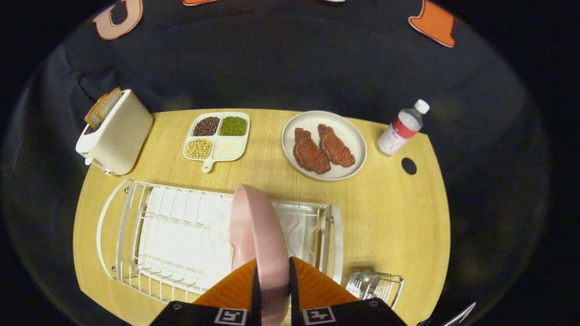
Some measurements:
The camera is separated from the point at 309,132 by forty-three centimetres.
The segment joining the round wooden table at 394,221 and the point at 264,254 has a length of thirty-five centimetres.
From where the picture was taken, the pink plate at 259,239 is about eleven centimetres away.
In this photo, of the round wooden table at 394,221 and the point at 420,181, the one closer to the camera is the round wooden table at 394,221.
